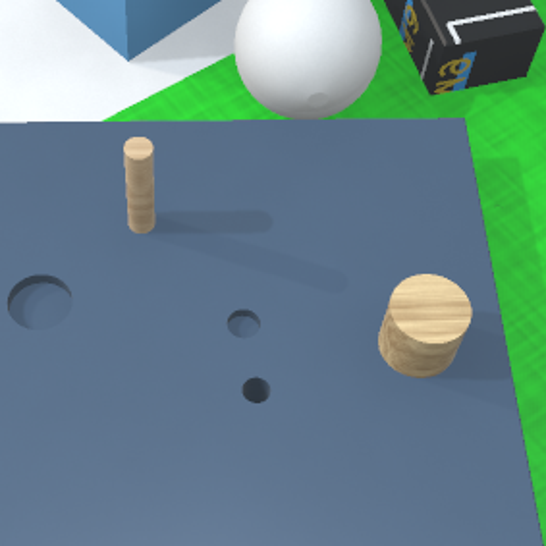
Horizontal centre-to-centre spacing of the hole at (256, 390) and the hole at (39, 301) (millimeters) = 59
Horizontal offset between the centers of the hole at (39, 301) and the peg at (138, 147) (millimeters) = 35
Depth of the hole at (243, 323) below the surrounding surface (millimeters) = 3
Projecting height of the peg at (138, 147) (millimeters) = 30
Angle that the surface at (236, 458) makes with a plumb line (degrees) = 90
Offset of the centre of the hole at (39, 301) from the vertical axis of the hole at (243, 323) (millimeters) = 52
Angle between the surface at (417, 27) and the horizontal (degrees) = 90
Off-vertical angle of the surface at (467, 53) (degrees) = 0
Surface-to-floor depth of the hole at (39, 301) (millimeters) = 4
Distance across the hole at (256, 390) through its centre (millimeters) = 7
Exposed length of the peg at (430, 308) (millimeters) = 17
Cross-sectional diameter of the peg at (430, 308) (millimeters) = 19
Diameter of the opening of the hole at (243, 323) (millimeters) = 8
